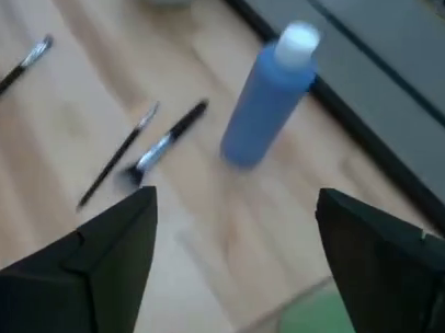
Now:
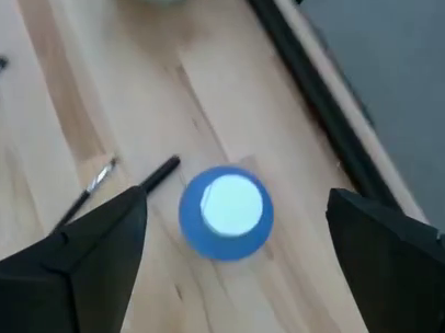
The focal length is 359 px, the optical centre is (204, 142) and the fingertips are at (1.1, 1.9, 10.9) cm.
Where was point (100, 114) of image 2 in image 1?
[135, 77]
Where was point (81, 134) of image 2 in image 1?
[125, 89]
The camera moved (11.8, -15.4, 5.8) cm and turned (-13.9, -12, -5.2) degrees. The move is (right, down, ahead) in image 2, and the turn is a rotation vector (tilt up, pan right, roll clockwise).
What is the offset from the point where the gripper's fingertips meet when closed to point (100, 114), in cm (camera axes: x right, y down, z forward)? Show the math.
Same point in image 1: (135, 77)
Lens distortion: small
Corrected for the turn = (135, 77) rotated by (13.9, 12, 5.2) degrees = (220, -20)
Parallax in y = -20 − 114 = -134 px
Pixels from centre = -20 − 142 = -162 px
Depth = (focal length × move down − pixels from centre × move ahead) ÷ parallax = (359 × (-15.4) − (-162) × 5.8) ÷ (-134) = (-5528.6 − (-939.6)) ÷ (-134) = -4589 ÷ (-134) = 34.2 cm
Right of the camera = (x − centre x) × depth ÷ focal length = (100 − 204) × 34.2 ÷ 359 = -9.9 cm
Down from the camera = (y − centre y) × depth ÷ focal length = (114 − 142) × 34.2 ÷ 359 = -2.7 cm
Offset = (right, down, depth) − fingertips = (-9.9, -2.7, 34.2) − (1.1, 1.9, 10.9) = (-11.0, -4.6, 23.3) cm
If I closed now, would that point be between the fingertips? no
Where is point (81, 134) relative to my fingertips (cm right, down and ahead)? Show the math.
Same point in image 1: (125, 89)
Lens distortion: small
Corrected for the turn = (125, 89) rotated by (13.9, 12, 5.2) degrees = (208, -7)
Parallax in y = -7 − 134 = -141 px
Pixels from centre = -7 − 142 = -149 px
Depth = (focal length × move down − pixels from centre × move ahead) ÷ parallax = (359 × (-15.4) − (-149) × 5.8) ÷ (-141) = (-5528.6 − (-864.2)) ÷ (-141) = -4664.4 ÷ (-141) = 33.1 cm
Right of the camera = (x − centre x) × depth ÷ focal length = (81 − 204) × 33.1 ÷ 359 = -11.3 cm
Down from the camera = (y − centre y) × depth ÷ focal length = (134 − 142) × 33.1 ÷ 359 = -0.7 cm
Offset = (right, down, depth) − fingertips = (-11.3, -0.7, 33.1) − (1.1, 1.9, 10.9) = (-12.4, -2.6, 22.2) cm
If I closed now, would that point be between the fingertips? no
